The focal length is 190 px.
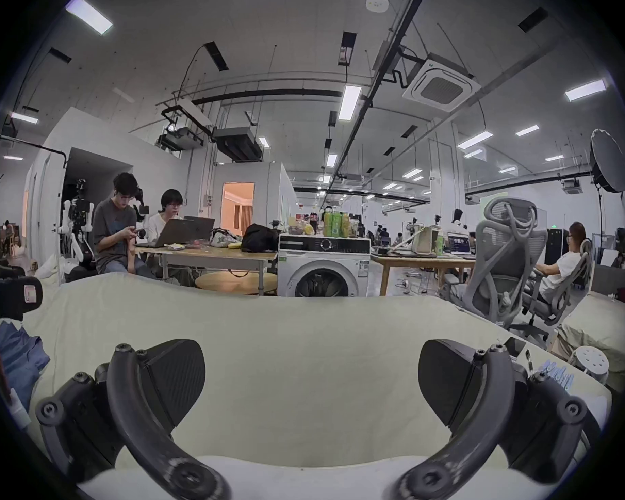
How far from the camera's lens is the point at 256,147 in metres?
5.30

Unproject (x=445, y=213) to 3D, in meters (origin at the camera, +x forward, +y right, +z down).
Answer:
(5.151, 4.214, -1.154)

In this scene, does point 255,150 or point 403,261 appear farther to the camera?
point 255,150

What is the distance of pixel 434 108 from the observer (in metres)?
4.22

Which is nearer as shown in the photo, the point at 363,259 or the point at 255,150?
the point at 363,259

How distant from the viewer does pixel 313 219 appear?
1.55 metres

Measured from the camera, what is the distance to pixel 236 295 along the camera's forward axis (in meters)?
0.84

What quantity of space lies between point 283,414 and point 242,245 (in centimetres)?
101.6

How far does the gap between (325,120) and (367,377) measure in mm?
7767

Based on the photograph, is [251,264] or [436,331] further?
[251,264]

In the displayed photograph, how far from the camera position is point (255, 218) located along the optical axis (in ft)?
19.55

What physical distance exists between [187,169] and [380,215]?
25.028 feet

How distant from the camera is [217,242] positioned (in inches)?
48.06

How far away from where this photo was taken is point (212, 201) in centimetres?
571.1

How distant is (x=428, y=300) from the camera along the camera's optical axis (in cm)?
85.8

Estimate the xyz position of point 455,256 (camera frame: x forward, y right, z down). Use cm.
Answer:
(130.6, 117.2, 5.3)

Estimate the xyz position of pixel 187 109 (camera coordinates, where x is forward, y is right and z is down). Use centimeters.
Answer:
(277.5, -261.7, -293.8)

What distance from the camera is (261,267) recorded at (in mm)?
1211

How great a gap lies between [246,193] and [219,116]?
280.4cm

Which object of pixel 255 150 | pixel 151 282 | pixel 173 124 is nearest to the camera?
pixel 151 282

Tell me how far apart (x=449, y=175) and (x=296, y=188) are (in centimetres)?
583.5

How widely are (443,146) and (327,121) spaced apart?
14.129 ft

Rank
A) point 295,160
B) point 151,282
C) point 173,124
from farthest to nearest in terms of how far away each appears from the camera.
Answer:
point 295,160 → point 173,124 → point 151,282
